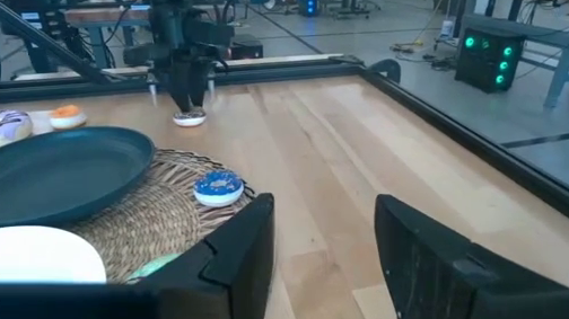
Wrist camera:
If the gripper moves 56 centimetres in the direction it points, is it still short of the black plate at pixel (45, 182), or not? no
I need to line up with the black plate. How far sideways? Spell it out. left by twenty-seven centimetres
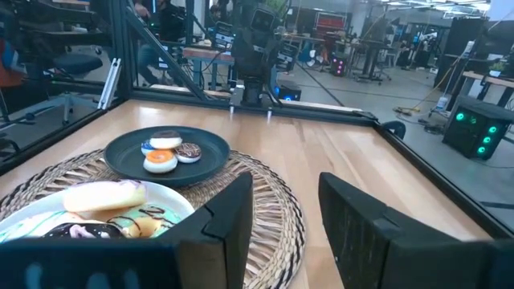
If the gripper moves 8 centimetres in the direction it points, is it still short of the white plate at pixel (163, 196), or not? yes
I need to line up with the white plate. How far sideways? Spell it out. left by thirteen centimetres
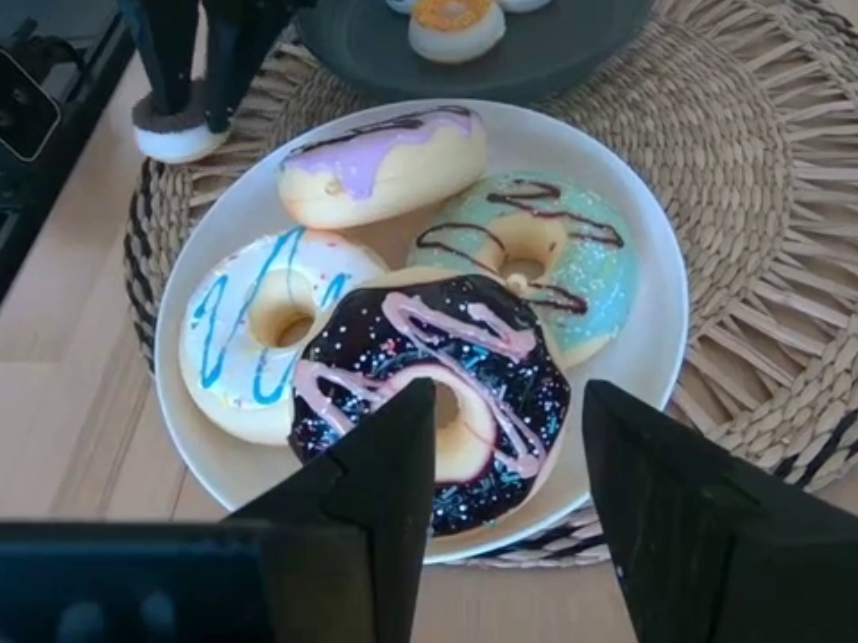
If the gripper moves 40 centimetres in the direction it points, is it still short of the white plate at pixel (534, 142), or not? no
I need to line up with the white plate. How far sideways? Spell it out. right by two centimetres
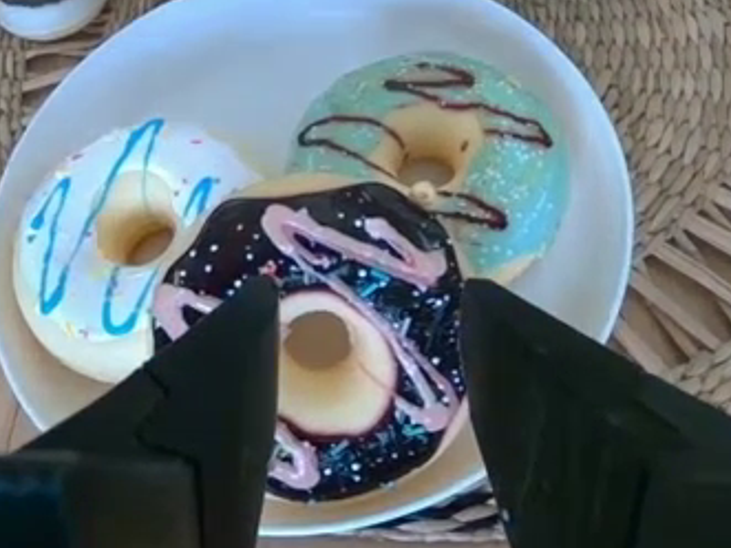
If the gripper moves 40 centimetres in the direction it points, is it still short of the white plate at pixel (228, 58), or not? no
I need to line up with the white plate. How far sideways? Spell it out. left by four centimetres
